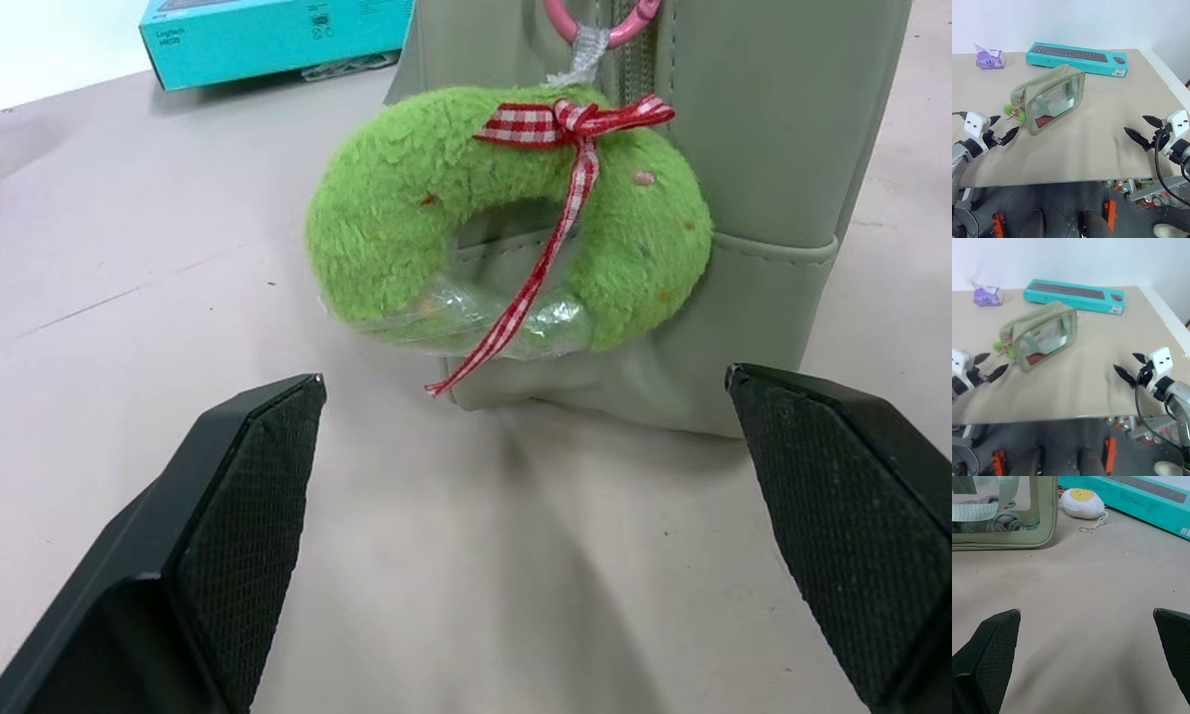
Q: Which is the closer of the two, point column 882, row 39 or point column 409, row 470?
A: point column 882, row 39
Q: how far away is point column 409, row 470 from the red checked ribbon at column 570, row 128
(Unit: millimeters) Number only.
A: 105
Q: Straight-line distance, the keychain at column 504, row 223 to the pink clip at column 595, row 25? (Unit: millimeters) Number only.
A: 44
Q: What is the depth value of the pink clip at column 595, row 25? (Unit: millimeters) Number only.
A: 119
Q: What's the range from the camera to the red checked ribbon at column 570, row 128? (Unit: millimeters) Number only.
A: 106
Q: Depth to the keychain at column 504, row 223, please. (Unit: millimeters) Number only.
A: 124
